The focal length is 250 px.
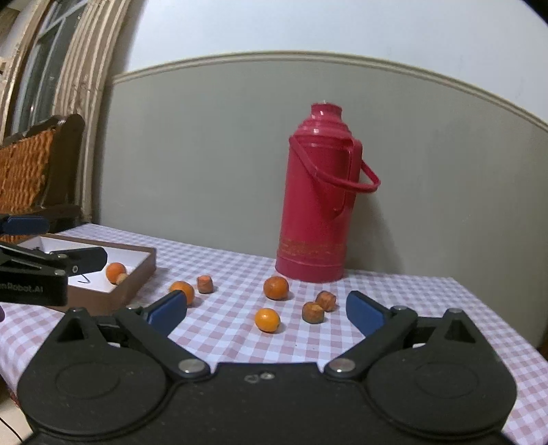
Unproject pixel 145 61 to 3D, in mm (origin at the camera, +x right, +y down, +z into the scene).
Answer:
(-452, -629, 711)

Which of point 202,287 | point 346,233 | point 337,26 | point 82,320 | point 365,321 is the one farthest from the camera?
point 337,26

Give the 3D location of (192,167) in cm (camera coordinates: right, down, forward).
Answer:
(-21.3, -18.2, 69.6)

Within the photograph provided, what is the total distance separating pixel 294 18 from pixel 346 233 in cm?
66.9

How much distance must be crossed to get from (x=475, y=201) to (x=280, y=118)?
586 mm

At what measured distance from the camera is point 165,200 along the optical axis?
2.404 feet

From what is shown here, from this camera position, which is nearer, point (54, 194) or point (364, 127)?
point (364, 127)

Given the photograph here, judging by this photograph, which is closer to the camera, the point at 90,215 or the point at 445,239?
the point at 445,239

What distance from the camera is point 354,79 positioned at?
0.560 meters

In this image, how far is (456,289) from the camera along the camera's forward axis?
479mm

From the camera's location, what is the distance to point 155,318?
0.096 meters

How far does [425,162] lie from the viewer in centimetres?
55.0

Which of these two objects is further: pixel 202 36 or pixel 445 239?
pixel 202 36

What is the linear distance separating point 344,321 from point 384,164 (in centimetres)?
41.7

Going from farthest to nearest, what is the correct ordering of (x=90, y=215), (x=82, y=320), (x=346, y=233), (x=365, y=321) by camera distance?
(x=90, y=215)
(x=346, y=233)
(x=365, y=321)
(x=82, y=320)

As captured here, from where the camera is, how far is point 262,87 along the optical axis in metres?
0.617

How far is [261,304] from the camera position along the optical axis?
39.2 cm

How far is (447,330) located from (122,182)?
91.7 centimetres

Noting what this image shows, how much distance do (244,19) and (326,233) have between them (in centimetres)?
72.9

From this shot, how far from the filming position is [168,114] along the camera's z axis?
69.1cm

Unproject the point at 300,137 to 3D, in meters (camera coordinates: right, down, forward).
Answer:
(0.067, -0.186, 0.479)

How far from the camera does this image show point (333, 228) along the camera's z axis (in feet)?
1.602

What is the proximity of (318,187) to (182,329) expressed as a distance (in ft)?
1.114
